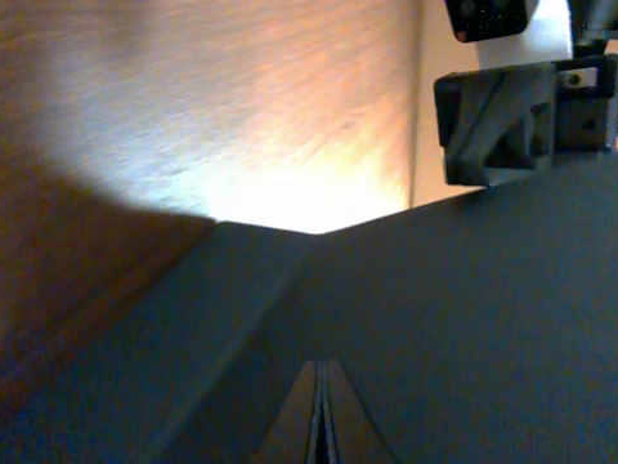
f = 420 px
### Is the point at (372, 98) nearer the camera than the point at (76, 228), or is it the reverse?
point at (76, 228)

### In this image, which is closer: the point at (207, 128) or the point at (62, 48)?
point at (62, 48)

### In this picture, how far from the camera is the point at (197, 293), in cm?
24.9

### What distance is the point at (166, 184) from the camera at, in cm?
26.1

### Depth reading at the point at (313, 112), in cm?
42.8

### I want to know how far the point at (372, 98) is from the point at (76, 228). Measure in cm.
46.7

